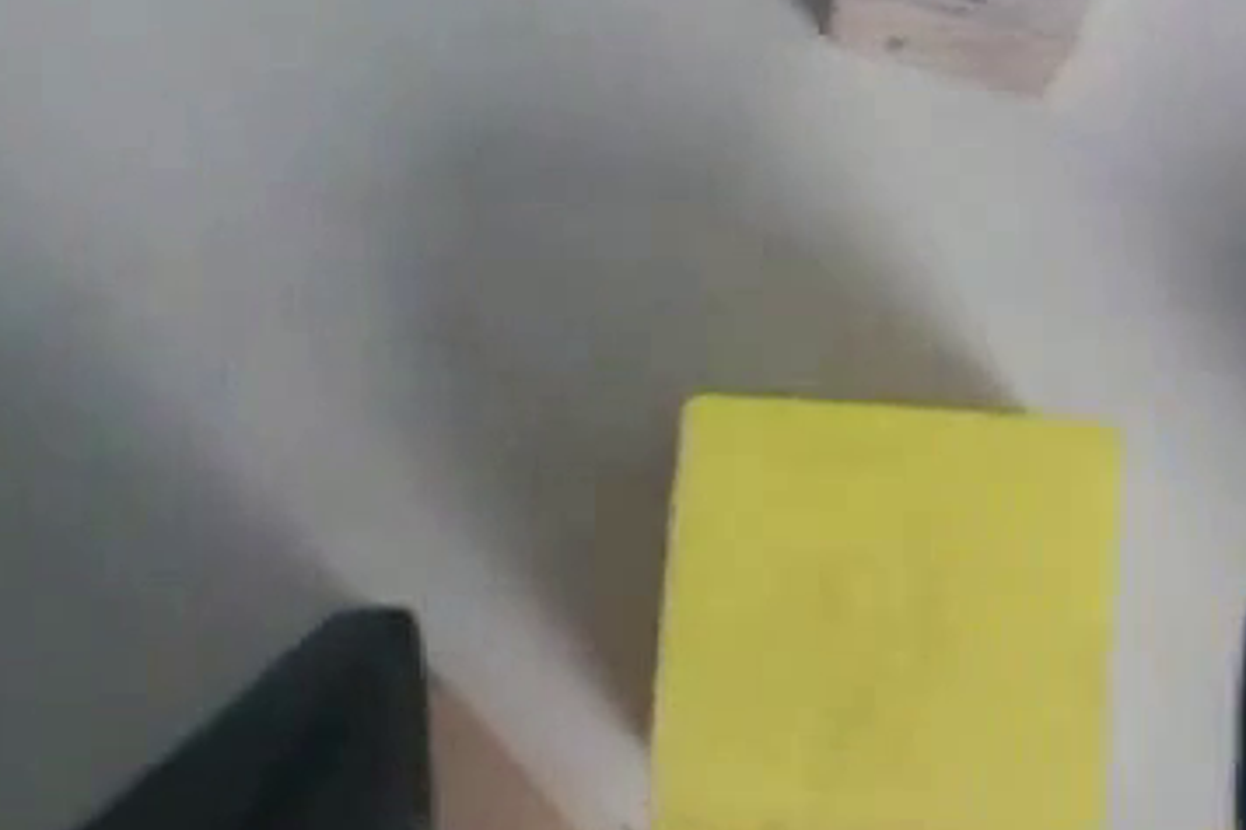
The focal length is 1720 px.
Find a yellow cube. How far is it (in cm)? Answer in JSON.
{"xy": [894, 576], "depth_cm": 23.0}
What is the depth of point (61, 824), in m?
0.281
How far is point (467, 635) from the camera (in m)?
0.287
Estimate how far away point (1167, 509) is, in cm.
29.3
